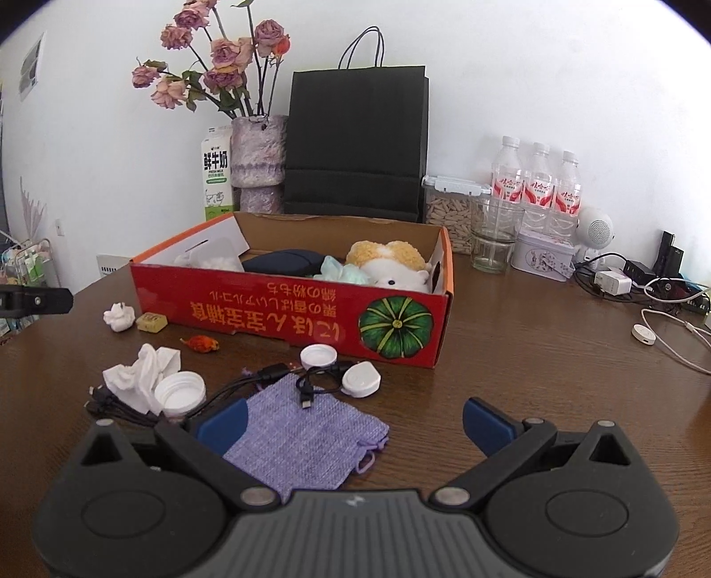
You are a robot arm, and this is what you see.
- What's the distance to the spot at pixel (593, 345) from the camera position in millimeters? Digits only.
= 316
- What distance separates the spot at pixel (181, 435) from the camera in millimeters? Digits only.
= 74
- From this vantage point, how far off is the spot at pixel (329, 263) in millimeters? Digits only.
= 276
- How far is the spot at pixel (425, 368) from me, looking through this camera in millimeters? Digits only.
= 279
